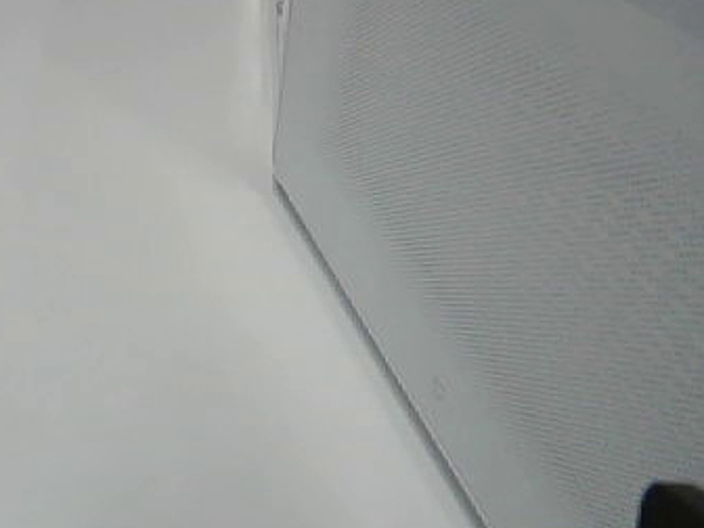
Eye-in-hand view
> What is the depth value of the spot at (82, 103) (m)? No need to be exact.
Approximately 0.58 metres.
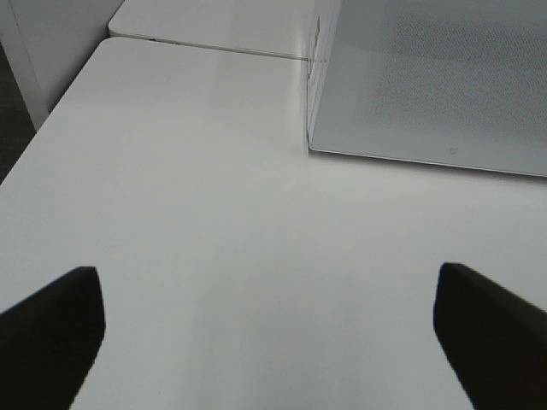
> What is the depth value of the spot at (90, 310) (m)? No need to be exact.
Approximately 0.11 metres.
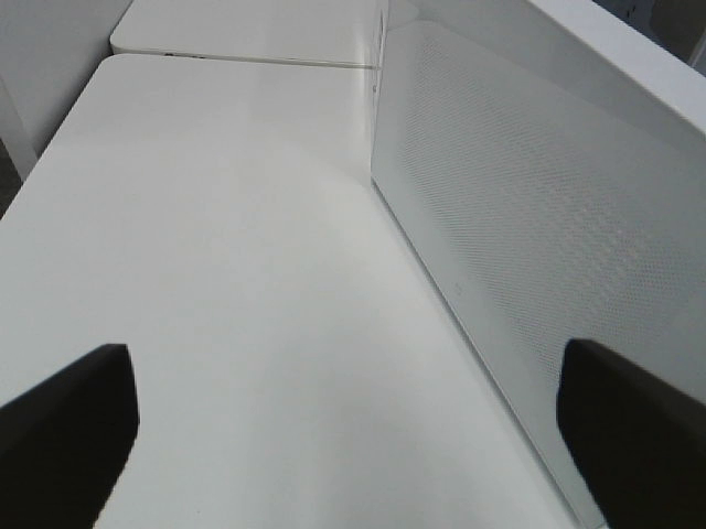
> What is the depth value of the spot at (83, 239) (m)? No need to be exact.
Approximately 0.48 metres.
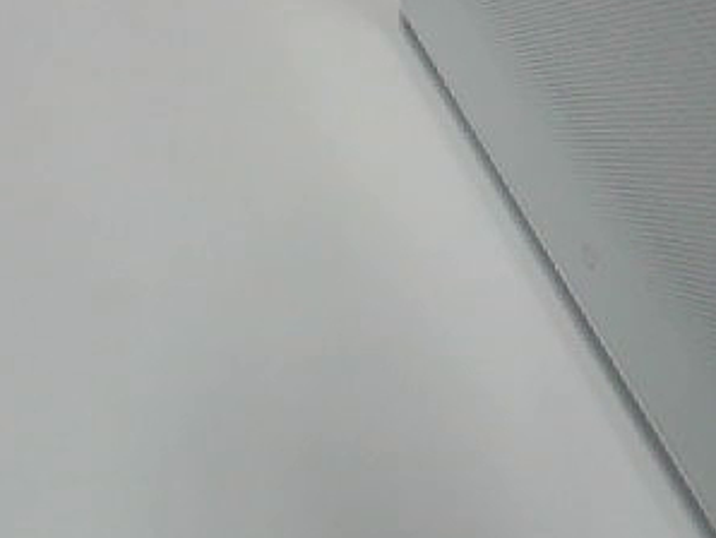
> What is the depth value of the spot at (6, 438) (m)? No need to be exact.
Approximately 0.41 metres.
